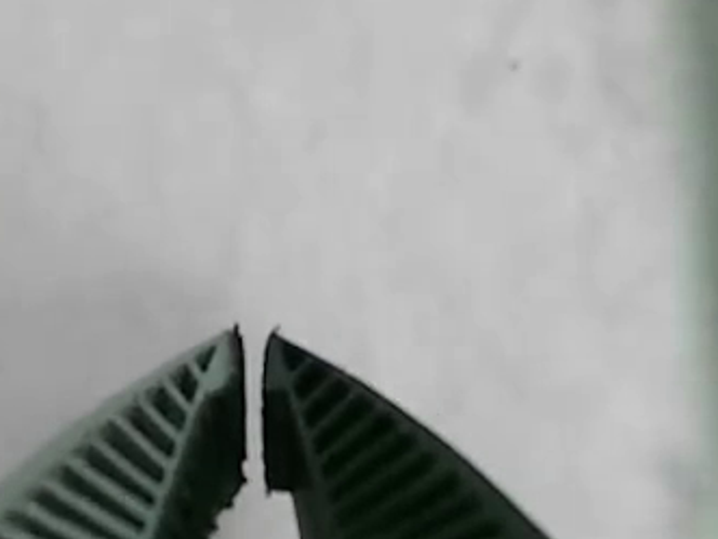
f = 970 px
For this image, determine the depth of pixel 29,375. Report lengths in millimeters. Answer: 184 millimeters
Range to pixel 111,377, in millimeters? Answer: 184 millimeters
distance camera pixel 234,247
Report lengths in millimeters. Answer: 187 millimeters
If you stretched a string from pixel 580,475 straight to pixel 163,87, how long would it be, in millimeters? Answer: 107 millimeters
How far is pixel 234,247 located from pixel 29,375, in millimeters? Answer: 45 millimeters
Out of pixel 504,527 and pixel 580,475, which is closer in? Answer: Pixel 504,527
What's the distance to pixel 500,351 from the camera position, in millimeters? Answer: 187 millimeters
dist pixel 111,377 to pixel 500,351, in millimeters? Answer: 73 millimeters
